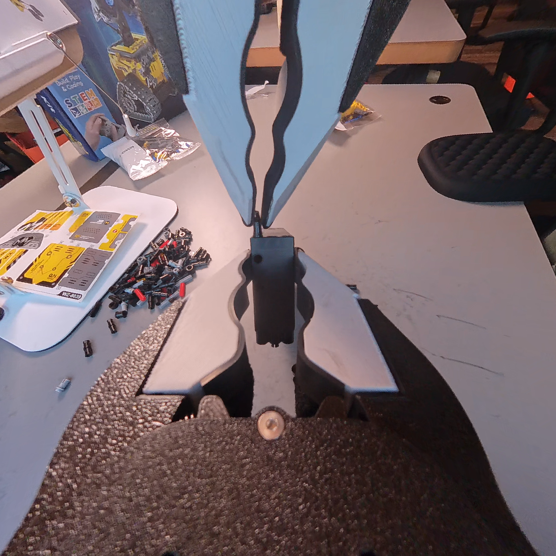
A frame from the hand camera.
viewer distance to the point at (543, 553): 12.8cm
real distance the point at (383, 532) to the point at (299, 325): 17.5cm
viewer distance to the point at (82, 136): 37.9cm
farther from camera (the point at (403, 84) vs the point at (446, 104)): the point at (403, 84)
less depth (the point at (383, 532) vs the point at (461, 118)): the point at (383, 532)
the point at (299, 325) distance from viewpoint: 21.4cm
